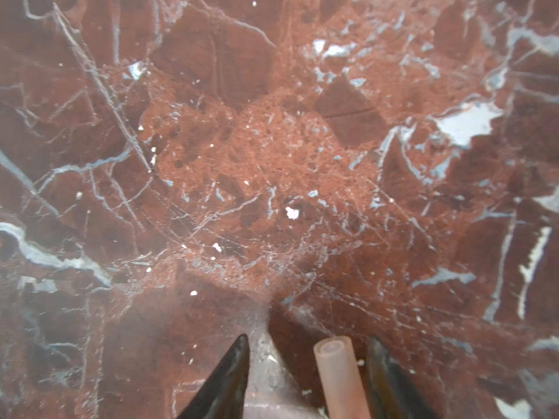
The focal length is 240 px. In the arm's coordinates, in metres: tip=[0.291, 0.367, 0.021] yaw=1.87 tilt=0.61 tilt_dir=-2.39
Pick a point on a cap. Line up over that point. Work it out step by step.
Cap: at (338, 377)
Going straight down, the gripper lands at: (308, 335)
Gap right in the picture ~ 0.014 m
Gap up in the picture ~ -0.009 m
Picture right, in the arm's axes = (cos(yaw), sin(yaw)) = (cos(1.87), sin(1.87)) = (-0.295, 0.956)
Picture up, in the arm's axes = (-sin(yaw), cos(yaw)) = (-0.956, -0.295)
Move = gap right * picture right + gap up * picture up = 0.014 * (-0.295, 0.956) + (-0.009) * (-0.956, -0.295) = (0.004, 0.016) m
New position = tip + move = (0.291, 0.367) + (0.004, 0.016) = (0.295, 0.383) m
Length of the move = sqrt(0.004**2 + 0.016**2) = 0.016 m
Lined up to begin with (within 0.02 m)? 0.016 < 0.02, so yes
